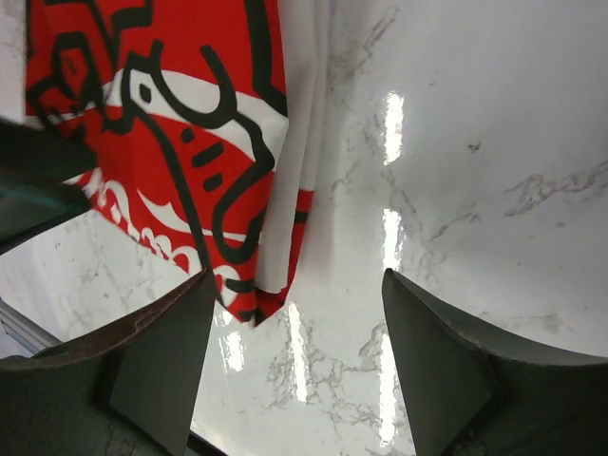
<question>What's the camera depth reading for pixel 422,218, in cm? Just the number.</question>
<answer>16.0</answer>
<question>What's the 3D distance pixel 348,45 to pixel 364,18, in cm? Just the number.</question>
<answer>1.1</answer>
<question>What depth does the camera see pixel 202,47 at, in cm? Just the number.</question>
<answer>13.8</answer>
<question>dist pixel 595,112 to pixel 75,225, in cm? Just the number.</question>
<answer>40.6</answer>
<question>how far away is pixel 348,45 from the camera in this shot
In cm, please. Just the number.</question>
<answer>15.1</answer>
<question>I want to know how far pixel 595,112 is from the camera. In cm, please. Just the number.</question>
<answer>11.5</answer>
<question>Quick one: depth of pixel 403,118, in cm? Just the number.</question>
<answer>14.9</answer>
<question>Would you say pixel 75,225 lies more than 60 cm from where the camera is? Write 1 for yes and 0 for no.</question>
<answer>0</answer>
